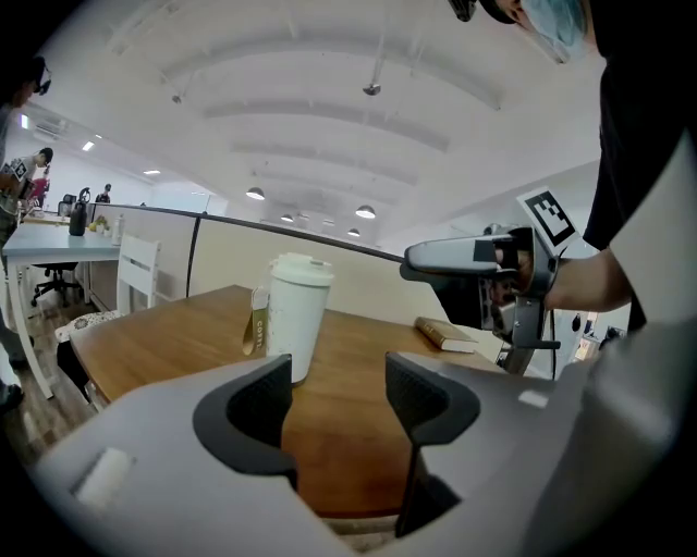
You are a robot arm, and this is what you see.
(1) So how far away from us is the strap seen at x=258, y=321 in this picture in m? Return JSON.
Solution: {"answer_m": 0.20}
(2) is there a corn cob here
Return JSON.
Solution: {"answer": false}
